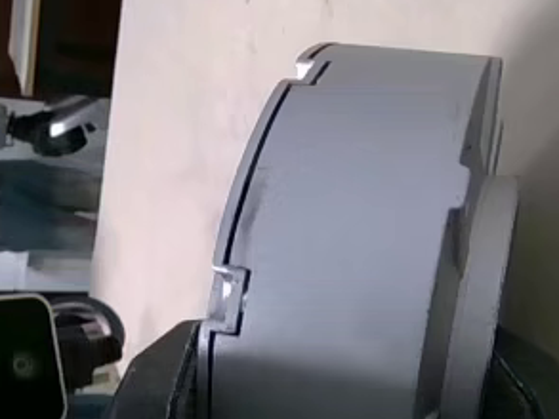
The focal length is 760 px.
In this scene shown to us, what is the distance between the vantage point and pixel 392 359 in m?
0.079

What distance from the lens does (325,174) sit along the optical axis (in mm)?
88

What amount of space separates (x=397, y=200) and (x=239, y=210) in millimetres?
18

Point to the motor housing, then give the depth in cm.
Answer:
(361,406), 8.0 cm

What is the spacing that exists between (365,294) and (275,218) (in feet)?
0.045

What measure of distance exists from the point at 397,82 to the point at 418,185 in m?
0.018

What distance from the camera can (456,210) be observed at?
8.2 cm

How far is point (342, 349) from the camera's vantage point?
0.266 ft

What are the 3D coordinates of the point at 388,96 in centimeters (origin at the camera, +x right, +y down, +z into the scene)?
(1.4, -1.4, 9.5)

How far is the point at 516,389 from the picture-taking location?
0.263ft

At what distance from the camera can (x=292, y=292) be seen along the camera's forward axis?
84mm

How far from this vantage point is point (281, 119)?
9.4cm

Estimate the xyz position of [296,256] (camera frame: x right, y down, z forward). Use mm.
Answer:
(2, 5, 84)

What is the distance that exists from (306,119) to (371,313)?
0.027 m

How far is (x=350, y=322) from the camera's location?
81 mm
